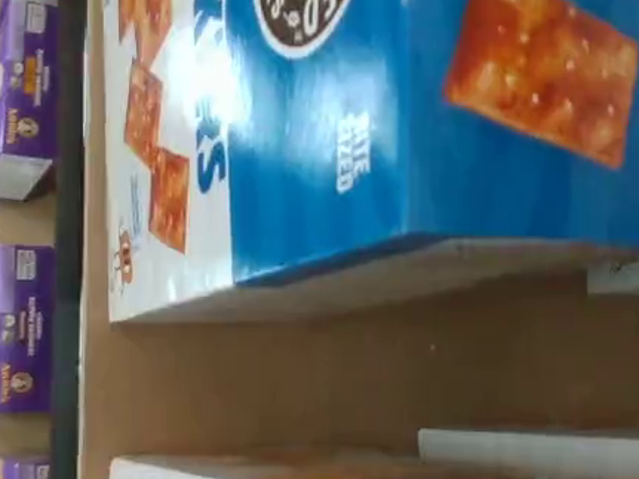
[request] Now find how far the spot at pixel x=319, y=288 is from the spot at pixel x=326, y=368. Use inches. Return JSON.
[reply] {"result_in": 5.7}
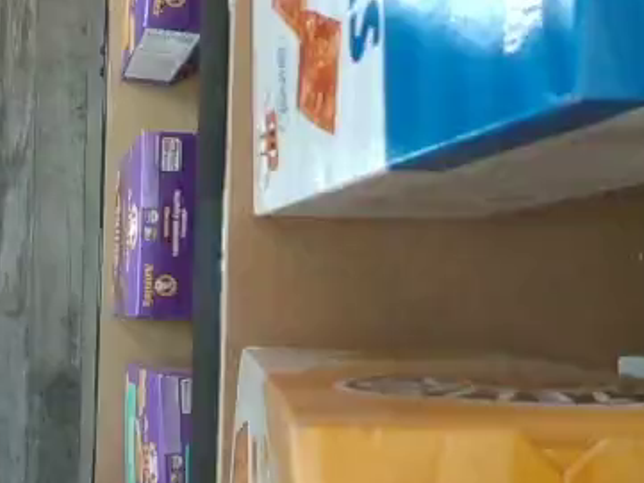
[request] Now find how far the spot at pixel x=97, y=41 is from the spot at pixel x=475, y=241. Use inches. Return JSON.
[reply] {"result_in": 30.0}
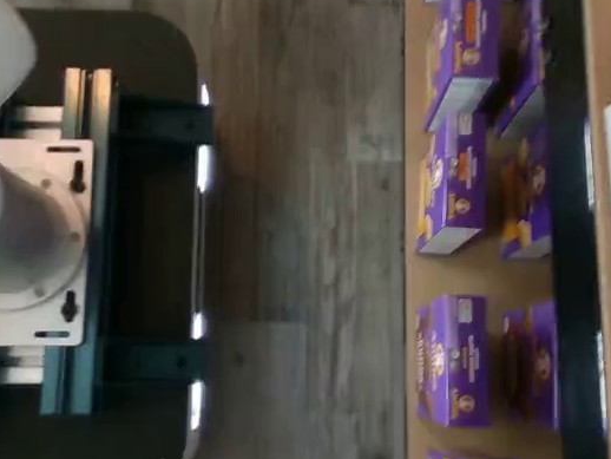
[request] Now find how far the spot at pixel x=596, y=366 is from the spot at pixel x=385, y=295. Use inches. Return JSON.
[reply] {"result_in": 27.8}
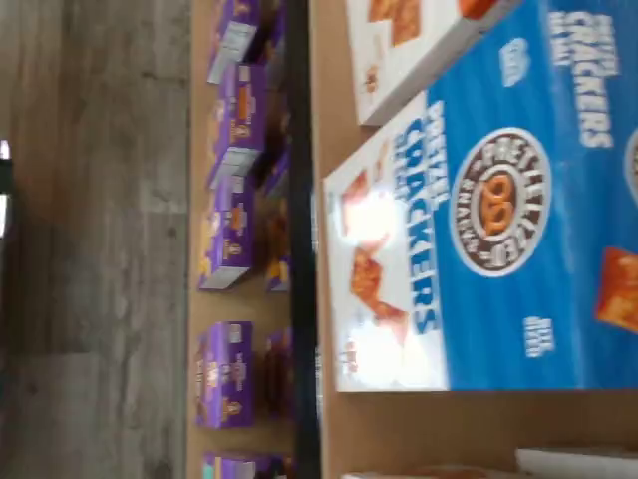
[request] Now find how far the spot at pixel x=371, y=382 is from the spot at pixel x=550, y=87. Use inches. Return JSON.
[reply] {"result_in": 7.2}
